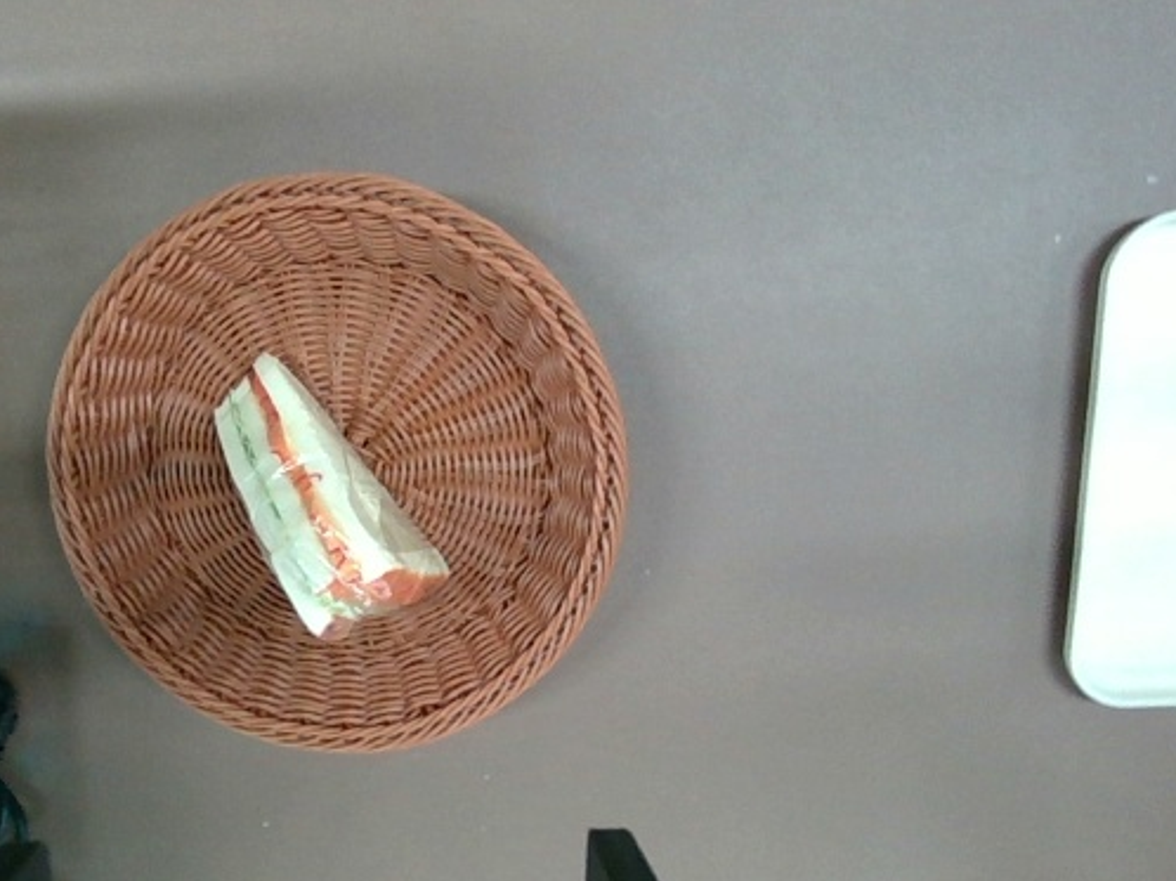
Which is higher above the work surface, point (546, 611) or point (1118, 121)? Point (546, 611).
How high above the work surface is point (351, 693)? 3.4 centimeters.
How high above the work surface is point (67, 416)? 5.3 centimeters.
